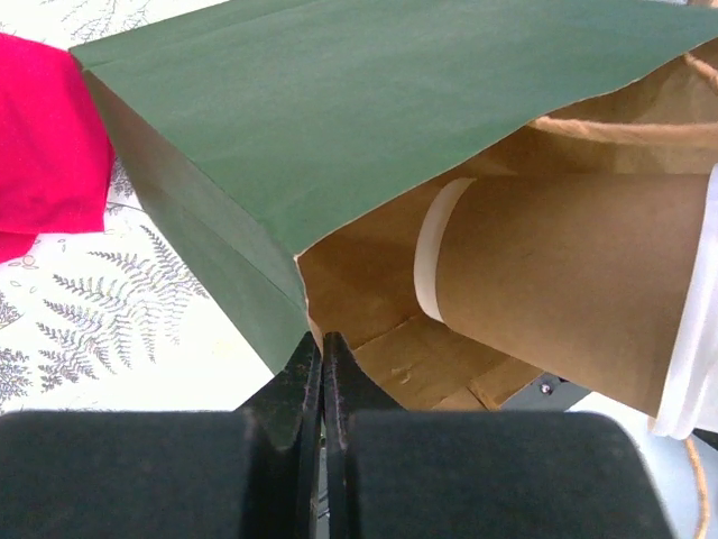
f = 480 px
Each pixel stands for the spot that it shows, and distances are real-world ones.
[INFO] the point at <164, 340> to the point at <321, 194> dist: 303 mm.
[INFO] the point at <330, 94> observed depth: 161 mm.
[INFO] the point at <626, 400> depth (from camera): 143 mm.
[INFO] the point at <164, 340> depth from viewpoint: 377 mm.
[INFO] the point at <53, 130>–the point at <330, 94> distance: 263 mm.
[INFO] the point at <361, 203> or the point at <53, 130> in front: The point at <361, 203>.
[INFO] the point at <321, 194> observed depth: 123 mm.
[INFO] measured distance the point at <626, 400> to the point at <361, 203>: 97 mm.
